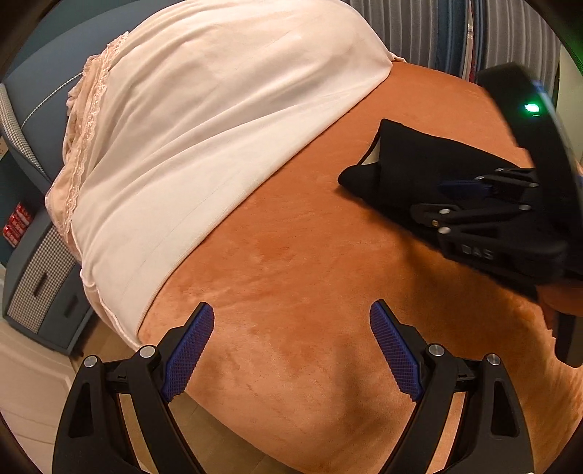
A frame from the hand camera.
Checking: how far is the point at [445, 356] from my camera right now?

approximately 6.3 cm

Which is at less depth: the point at [398, 421] or the point at [274, 54]?

the point at [398, 421]

Less than 9 cm between the lens and the point at [381, 215]?

nope

